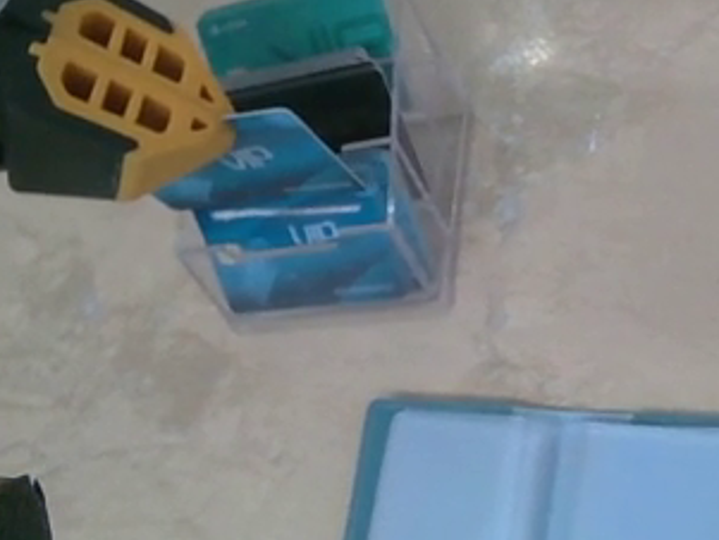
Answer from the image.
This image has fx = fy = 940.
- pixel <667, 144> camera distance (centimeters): 34.3
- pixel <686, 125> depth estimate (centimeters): 34.1
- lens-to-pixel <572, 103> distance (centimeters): 37.4
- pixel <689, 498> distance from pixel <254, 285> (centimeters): 19.5
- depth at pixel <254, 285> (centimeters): 40.1
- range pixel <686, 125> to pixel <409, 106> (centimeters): 10.6
